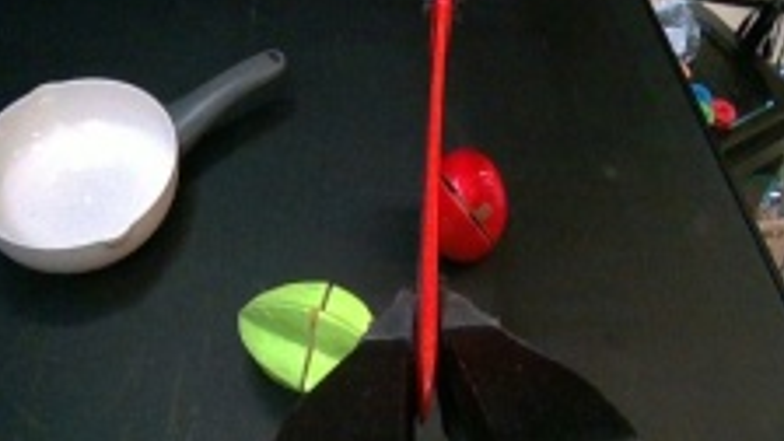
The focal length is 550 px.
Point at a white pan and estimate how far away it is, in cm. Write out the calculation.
Location: (68, 162)
Edge pixels: (118, 83), (141, 242)
Apparent size = √((141 - 118)² + (242 - 83)²) = 161 px
True size ≈ 9.9 cm
Distance = focal length × true size / apparent size = 550 × 9.9 / 161 = 33.8 cm
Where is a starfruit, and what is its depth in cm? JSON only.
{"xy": [306, 323], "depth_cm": 28.0}
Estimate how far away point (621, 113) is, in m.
0.458
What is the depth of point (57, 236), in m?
0.331
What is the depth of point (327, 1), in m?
0.491
